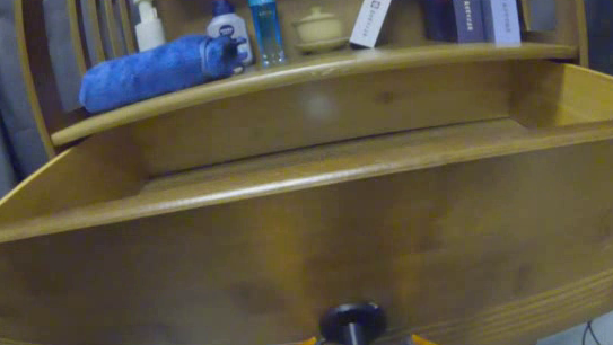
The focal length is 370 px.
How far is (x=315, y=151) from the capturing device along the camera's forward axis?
0.429 metres

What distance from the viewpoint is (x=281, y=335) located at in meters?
0.147

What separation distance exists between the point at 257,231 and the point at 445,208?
0.066m

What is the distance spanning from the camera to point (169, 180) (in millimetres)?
441

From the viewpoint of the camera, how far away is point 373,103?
0.411m

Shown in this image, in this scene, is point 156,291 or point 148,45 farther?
point 148,45

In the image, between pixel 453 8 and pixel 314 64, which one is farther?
pixel 453 8

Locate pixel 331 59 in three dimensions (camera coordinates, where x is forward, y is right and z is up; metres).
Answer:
(0.351, 0.021, 0.129)

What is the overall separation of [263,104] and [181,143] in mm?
118

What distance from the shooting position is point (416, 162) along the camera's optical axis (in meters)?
0.117

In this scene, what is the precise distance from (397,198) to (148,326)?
0.437 feet

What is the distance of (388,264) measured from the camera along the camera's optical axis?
13.2 cm

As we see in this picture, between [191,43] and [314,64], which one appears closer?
[314,64]

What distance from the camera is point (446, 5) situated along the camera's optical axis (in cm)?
40.7

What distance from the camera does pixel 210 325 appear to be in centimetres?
14.7

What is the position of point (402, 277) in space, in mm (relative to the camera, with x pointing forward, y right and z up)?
(135, 37, -47)

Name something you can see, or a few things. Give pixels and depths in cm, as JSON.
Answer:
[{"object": "black drawer knob", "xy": [353, 325], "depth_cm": 13.4}, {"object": "pulled-out wooden drawer", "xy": [334, 224], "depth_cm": 12.5}, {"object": "countertop", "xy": [312, 76], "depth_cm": 29.8}, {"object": "blue towel", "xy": [154, 72], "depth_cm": 34.4}]

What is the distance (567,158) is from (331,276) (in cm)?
10.4
